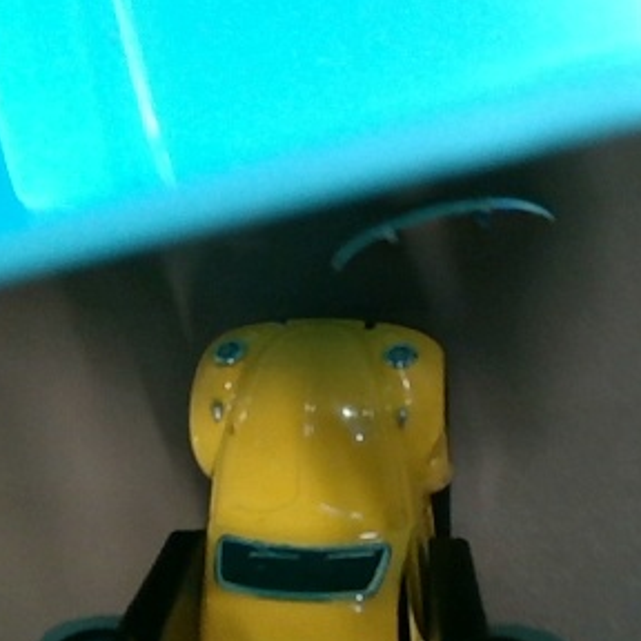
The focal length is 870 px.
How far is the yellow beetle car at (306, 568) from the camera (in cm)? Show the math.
Real span ~ 3.6 cm
Opposite edges: (208, 573), (426, 562)
Span in the image = sqrt((426 - 208)**2 + (573 - 562)**2) = 218 px
Depth = focal length * real span / span in the image = 870 * 3.6 / 218 = 14.4 cm
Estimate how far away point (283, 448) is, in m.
0.143
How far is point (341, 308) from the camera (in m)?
0.173
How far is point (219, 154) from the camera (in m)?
0.171
